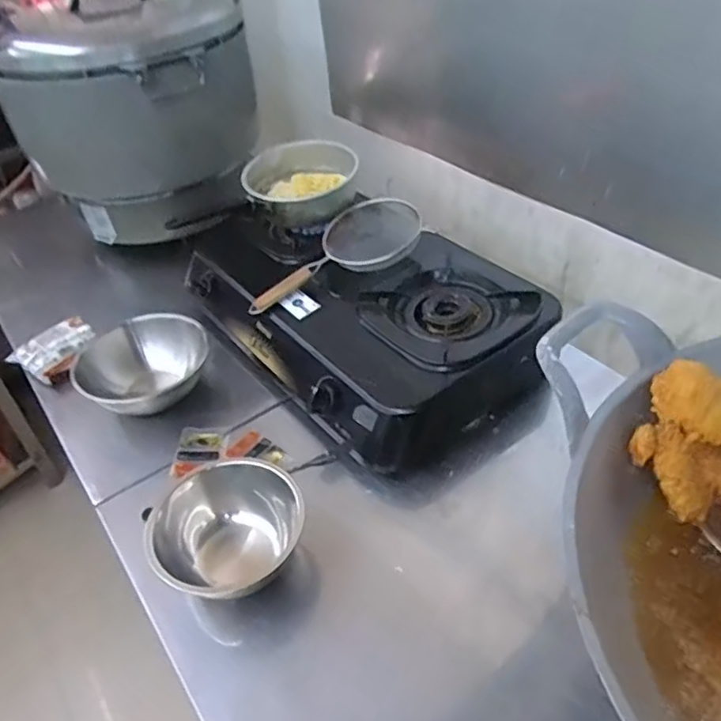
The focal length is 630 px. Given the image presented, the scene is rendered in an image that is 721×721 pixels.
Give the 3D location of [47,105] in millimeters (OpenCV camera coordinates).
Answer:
(-496, -404, 1003)

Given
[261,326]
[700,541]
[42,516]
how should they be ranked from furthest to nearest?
1. [42,516]
2. [261,326]
3. [700,541]

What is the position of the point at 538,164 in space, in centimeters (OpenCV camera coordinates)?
(33.4, -36.7, 118.8)

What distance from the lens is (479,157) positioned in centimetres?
130.9

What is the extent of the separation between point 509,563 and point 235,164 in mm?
924

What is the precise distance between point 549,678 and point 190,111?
1.00 meters

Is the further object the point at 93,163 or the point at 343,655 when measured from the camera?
the point at 93,163

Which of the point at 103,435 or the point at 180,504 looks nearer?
the point at 180,504

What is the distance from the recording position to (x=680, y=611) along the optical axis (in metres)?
0.45

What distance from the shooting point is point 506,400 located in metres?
0.84

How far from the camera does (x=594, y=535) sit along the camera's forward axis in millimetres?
484

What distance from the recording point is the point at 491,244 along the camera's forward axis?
4.541ft

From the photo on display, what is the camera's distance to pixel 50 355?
3.433ft

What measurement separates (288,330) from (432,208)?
0.71m

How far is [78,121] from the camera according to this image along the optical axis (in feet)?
3.43

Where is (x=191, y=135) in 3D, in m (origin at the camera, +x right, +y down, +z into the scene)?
(-0.305, -0.406, 1.144)

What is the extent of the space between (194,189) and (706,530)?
107.8cm

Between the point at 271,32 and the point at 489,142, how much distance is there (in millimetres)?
626

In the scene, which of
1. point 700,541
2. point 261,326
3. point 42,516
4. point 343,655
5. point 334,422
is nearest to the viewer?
point 700,541

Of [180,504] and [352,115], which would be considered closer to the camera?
[180,504]

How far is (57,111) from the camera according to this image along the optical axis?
1020mm

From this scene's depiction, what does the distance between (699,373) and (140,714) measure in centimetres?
157.6

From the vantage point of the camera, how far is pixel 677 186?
1030 mm
